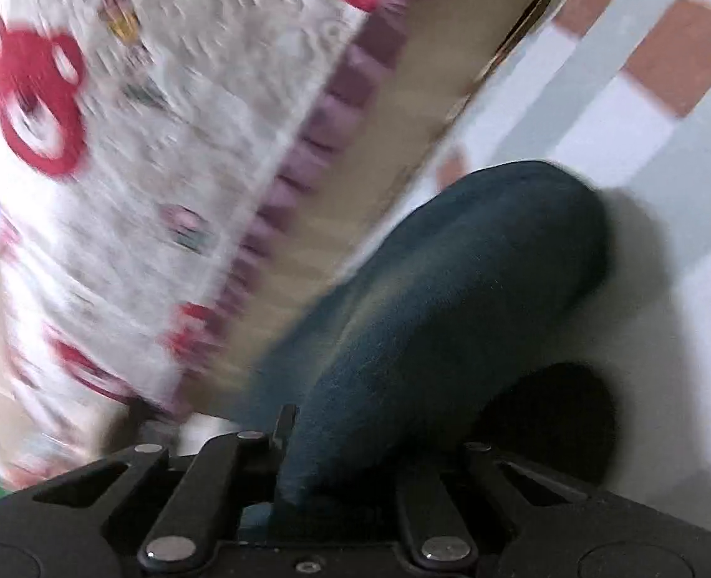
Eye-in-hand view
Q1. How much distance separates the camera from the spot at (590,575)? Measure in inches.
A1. The estimated depth of the spot at (590,575) from the camera is 1.9 inches.

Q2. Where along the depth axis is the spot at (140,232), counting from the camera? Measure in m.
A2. Relative to the camera, the spot at (140,232) sits at a depth of 0.566 metres.

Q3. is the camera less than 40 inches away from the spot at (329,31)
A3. yep

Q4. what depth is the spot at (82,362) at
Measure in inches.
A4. Looking through the camera, the spot at (82,362) is about 31.6 inches away.

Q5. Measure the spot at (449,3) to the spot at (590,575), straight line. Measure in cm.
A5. A string stretched from the spot at (449,3) to the spot at (590,575) would measure 42.0 centimetres.

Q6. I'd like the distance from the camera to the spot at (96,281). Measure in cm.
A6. From the viewpoint of this photo, the spot at (96,281) is 64.6 centimetres away.

